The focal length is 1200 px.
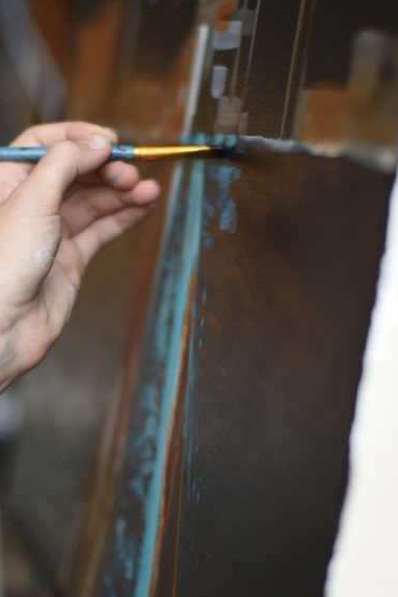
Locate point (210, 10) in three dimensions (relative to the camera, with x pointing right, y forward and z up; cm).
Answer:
(1, 62, 15)

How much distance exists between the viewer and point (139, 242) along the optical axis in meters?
0.75

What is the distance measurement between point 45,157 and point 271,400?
167 mm

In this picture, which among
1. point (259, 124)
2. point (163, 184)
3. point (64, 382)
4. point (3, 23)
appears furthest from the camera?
point (3, 23)

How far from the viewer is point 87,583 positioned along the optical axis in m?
0.73

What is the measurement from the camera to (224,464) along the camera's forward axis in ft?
1.70

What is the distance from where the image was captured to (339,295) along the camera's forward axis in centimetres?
44

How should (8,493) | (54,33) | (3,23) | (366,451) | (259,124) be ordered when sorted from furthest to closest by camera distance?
(54,33) > (3,23) > (8,493) > (259,124) > (366,451)

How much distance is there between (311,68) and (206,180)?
12 centimetres

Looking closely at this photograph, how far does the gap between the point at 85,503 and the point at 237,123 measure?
33 cm

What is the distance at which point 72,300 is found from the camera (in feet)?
2.06

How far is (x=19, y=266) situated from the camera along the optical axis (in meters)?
0.55

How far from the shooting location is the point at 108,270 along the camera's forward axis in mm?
836

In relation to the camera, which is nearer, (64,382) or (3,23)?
(64,382)

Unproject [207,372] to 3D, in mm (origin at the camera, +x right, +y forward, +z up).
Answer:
(4, 553, -34)

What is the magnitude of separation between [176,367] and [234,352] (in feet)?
0.28

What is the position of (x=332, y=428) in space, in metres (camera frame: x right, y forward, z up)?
(0.05, 0.43, -0.05)

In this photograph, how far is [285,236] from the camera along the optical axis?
49cm

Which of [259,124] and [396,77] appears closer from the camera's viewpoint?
[396,77]

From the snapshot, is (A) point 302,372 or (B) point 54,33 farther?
(B) point 54,33

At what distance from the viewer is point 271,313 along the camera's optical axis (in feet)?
1.61

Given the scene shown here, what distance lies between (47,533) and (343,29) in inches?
21.2

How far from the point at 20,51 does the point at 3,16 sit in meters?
0.21
